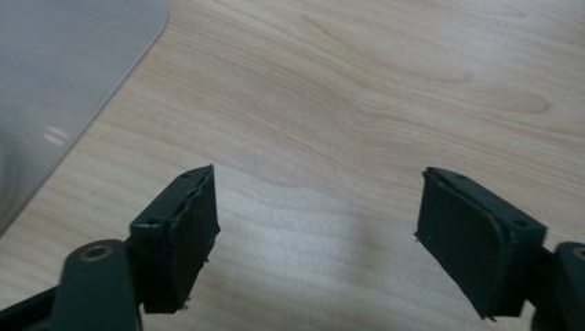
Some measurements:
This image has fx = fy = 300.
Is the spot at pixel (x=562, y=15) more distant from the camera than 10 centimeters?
Yes.
